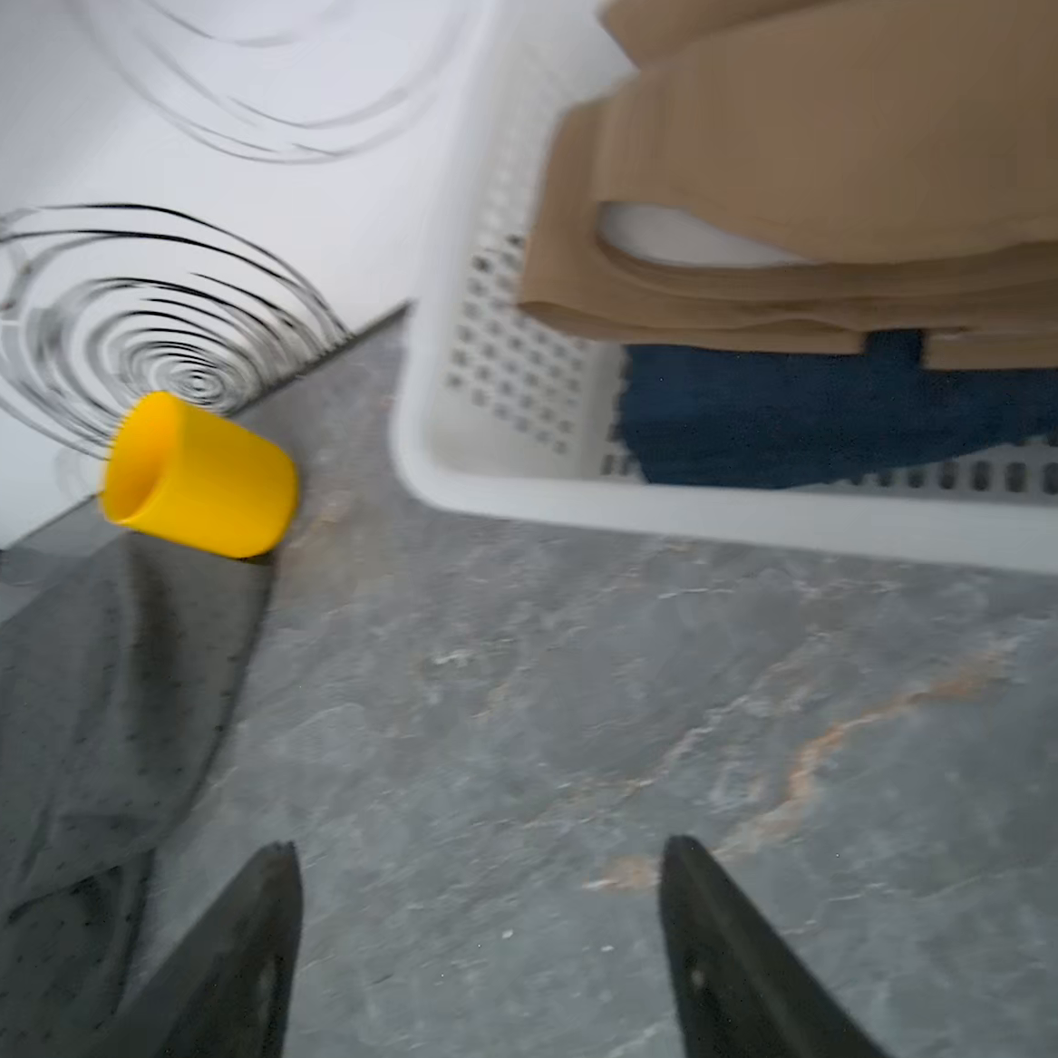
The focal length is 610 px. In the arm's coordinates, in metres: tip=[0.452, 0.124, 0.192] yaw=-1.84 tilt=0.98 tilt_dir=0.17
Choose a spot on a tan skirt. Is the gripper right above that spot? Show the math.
Tan skirt: at (946, 171)
Spot straight below the gripper: (729, 826)
Offset right in the picture ≈ 0.099 m
Offset up in the picture ≈ 0.157 m
Picture right, in the arm's axes = (cos(yaw), sin(yaw)) = (cos(-1.84), sin(-1.84)) = (-0.266, -0.964)
Picture up, in the arm's axes = (-sin(yaw), cos(yaw)) = (0.964, -0.266)
Move = offset right × picture right + offset up × picture up = 0.099 × (-0.266, -0.964) + 0.157 × (0.964, -0.266) = (0.125, -0.137) m
New position = tip + move = (0.452, 0.124) + (0.125, -0.137) = (0.577, -0.013) m
Length of the move = √(0.125² + (-0.137)²) = 0.185 m
Lined up (within 0.02 m)? 0.185 ≥ 0.02, so no
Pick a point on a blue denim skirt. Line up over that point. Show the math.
Blue denim skirt: at (800, 425)
Spot straight below the gripper: (729, 826)
Offset right in the picture ≈ 0.052 m
Offset up in the picture ≈ 0.118 m
Picture right, in the arm's axes = (cos(yaw), sin(yaw)) = (cos(-1.84), sin(-1.84)) = (-0.266, -0.964)
Picture up, in the arm's axes = (-sin(yaw), cos(yaw)) = (0.964, -0.266)
Move = offset right × picture right + offset up × picture up = 0.052 × (-0.266, -0.964) + 0.118 × (0.964, -0.266) = (0.100, -0.082) m
New position = tip + move = (0.452, 0.124) + (0.100, -0.082) = (0.552, 0.042) m
Length of the move = √(0.100² + (-0.082)²) = 0.129 m
Lined up before the move (within 0.02 m)? 0.129 ≥ 0.02, so no
